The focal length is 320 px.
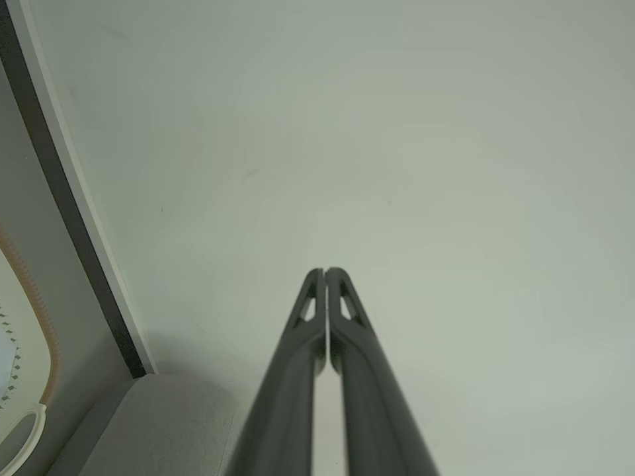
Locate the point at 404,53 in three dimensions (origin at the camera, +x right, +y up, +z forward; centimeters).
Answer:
(12.6, 26.6, 47.1)

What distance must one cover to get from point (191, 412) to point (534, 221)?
0.745 m

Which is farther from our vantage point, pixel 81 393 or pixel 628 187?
pixel 81 393

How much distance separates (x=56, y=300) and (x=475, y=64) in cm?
82.3

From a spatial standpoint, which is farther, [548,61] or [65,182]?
[65,182]

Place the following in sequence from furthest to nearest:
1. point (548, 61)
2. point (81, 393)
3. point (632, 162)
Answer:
point (81, 393), point (632, 162), point (548, 61)

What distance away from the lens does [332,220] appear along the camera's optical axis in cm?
60.3

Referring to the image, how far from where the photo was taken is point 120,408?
605 mm

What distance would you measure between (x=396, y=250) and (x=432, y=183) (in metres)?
0.143

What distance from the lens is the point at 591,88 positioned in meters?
0.479

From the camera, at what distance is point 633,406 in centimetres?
80.1

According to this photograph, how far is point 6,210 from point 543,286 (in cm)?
98.5

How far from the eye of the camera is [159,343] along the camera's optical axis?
0.773m

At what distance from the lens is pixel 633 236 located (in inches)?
23.07

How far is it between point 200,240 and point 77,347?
13.64 inches

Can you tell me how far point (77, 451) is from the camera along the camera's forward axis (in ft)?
1.773

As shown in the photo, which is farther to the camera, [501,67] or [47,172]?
[47,172]

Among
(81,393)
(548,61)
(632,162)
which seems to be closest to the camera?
(548,61)

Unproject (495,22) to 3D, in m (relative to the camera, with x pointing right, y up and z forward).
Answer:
(0.247, 0.301, 0.448)

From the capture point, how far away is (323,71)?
48.6cm

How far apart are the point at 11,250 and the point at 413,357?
76.7cm

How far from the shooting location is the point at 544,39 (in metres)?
0.453

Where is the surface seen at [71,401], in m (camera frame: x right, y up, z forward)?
(-0.501, -0.333, 0.625)
